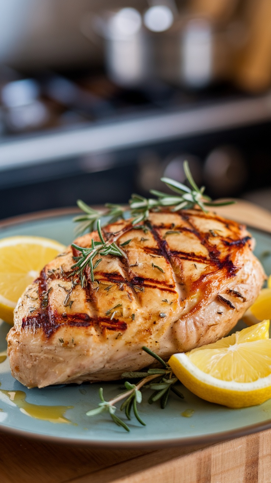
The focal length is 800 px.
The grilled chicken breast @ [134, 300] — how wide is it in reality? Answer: 83 mm
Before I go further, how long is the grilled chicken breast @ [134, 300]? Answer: 155 mm
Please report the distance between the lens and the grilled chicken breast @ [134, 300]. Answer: 457 mm
